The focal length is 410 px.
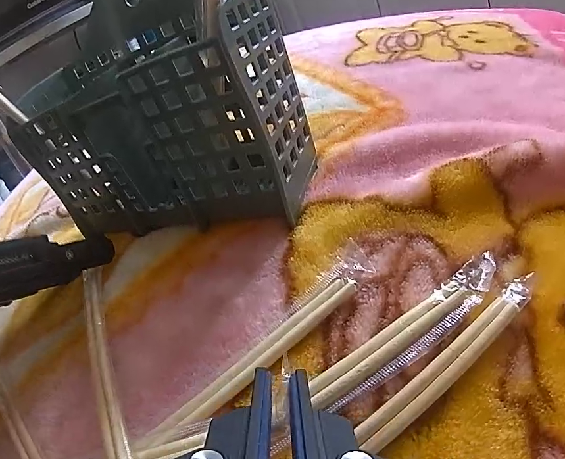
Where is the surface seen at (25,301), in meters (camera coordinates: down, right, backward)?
(0.049, -0.194, -0.258)

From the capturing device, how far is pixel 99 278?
0.788ft

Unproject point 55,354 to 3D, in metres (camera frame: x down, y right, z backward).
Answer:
(0.069, -0.134, -0.202)

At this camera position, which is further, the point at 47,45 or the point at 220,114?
the point at 47,45

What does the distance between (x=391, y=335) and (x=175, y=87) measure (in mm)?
144

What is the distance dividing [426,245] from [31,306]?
0.26 m

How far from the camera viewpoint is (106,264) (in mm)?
250

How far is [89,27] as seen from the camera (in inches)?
9.33

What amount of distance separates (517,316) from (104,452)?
180 mm

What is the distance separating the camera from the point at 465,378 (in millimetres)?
125

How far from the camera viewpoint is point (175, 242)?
0.24m

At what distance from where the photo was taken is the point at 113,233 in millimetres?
277

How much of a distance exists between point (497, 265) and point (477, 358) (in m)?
0.05

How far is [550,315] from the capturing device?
0.13 meters

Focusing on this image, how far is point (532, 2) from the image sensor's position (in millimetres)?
1024

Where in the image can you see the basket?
[178, 133]

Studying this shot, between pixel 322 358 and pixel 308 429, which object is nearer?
pixel 308 429
